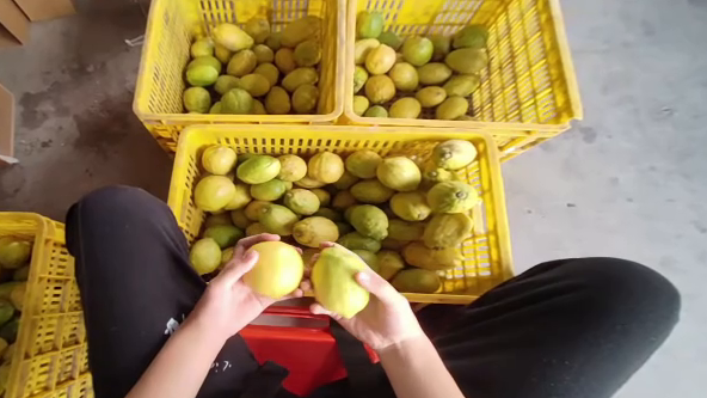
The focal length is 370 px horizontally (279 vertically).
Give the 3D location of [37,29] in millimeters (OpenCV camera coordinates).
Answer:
(-841, -617, 865)

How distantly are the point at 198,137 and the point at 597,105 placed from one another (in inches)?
36.20

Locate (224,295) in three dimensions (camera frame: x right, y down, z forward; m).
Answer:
(-0.119, 0.119, 0.323)

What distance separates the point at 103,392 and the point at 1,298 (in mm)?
467

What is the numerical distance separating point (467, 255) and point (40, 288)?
0.68m

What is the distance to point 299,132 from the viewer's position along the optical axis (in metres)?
0.63

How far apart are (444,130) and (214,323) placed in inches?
20.19

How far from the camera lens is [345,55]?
0.67m

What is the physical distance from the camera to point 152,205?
374 millimetres

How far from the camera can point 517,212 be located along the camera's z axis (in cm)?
91.1

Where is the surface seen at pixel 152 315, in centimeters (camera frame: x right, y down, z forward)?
(-19.2, 14.9, 31.1)

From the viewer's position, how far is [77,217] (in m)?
0.33

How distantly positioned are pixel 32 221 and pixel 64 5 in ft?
2.78

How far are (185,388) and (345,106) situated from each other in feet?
1.82

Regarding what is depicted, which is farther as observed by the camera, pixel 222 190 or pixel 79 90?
pixel 79 90

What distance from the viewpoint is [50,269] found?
475 mm

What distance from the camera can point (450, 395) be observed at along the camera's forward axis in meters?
0.34

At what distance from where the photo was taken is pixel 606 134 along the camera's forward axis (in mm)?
1038

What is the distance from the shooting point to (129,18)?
950 mm
